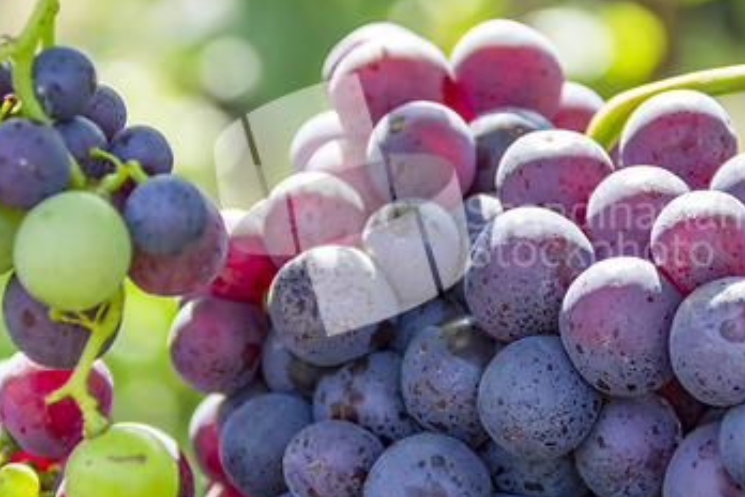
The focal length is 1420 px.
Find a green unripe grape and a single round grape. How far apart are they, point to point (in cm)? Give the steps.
Green unripe grape: at (120, 483), depth: about 16.2 cm
Single round grape: at (619, 326), depth: about 17.7 cm
Gap in the image plane: about 6.1 cm
Depth gap = 17.7 - 16.2 = 1.5 cm
Total distance = sqrt(gap in the image plane^2 + depth gap^2) = sqrt(6.1^2 + 1.5^2) = 6.3 cm
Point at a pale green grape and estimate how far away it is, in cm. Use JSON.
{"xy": [71, 251], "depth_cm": 15.4}
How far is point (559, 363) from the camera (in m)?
0.184
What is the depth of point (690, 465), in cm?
17.9
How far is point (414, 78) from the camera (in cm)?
21.6
